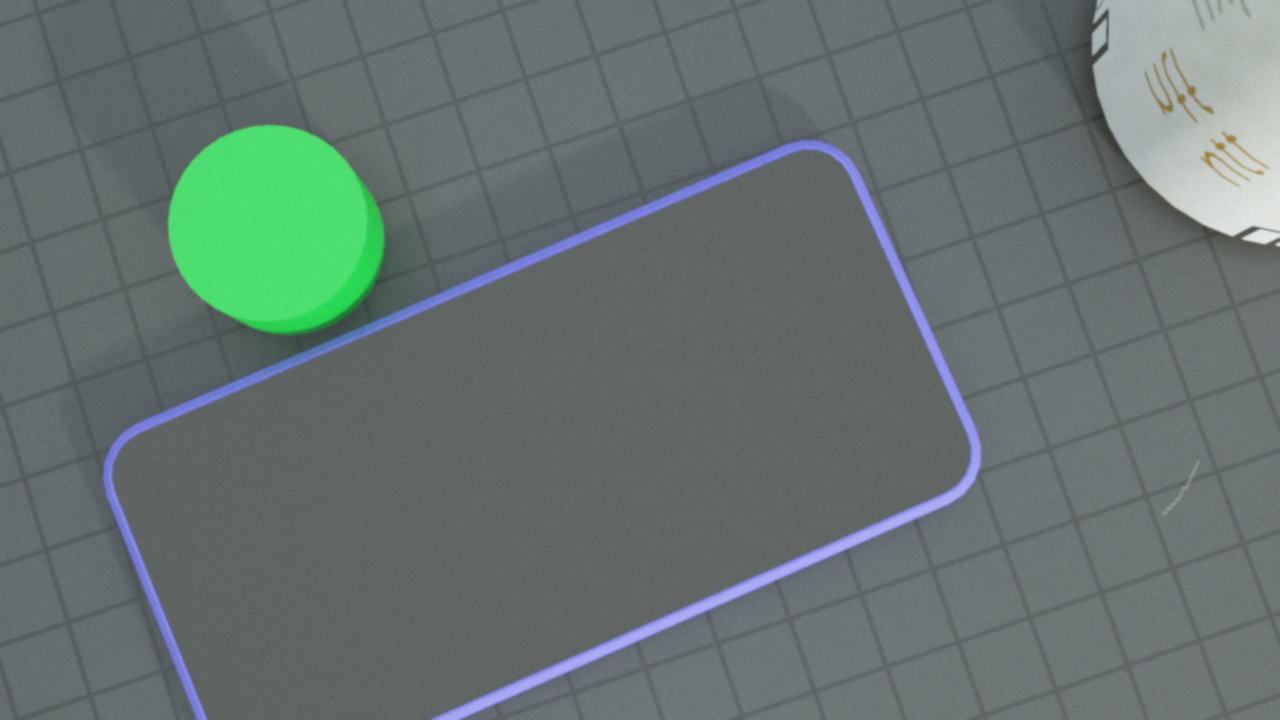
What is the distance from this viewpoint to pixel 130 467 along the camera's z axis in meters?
0.319

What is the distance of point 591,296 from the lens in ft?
1.056

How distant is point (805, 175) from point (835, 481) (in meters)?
0.057

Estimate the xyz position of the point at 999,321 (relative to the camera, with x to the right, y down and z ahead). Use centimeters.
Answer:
(6.8, -0.7, 33.0)

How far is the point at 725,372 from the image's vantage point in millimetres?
320

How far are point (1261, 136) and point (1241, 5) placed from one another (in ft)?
0.093

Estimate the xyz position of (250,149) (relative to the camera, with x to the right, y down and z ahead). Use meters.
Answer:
(-0.069, -0.037, 0.312)

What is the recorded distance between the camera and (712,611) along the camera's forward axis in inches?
12.77

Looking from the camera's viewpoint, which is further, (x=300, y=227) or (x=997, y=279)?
(x=997, y=279)

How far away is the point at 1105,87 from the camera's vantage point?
1.062 feet

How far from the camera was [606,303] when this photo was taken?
0.322 meters

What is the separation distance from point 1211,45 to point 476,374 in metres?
0.138

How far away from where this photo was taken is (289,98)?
334 millimetres

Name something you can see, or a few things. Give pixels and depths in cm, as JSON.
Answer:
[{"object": "cylinder", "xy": [276, 230], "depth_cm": 31.0}]

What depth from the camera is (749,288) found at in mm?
322

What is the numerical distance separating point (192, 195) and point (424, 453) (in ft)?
0.202
